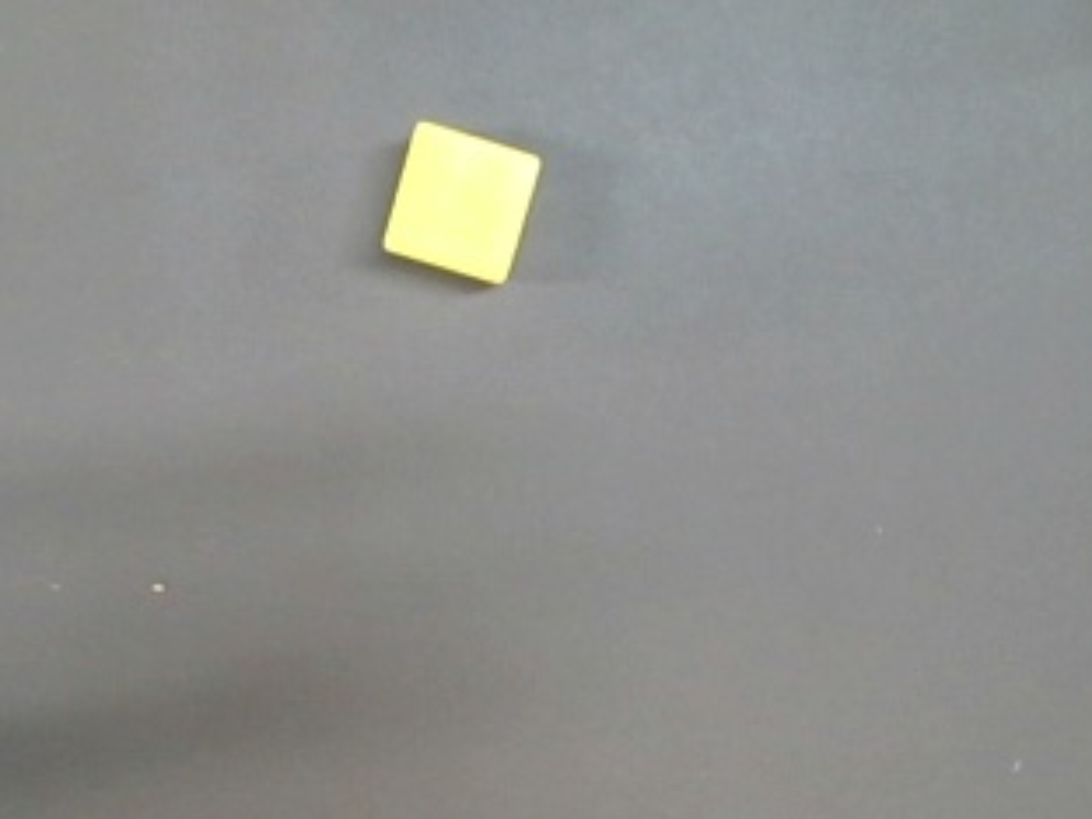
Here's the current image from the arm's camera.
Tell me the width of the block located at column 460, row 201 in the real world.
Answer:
about 5.3 centimeters
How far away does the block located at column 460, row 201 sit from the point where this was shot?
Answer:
about 51.3 centimeters
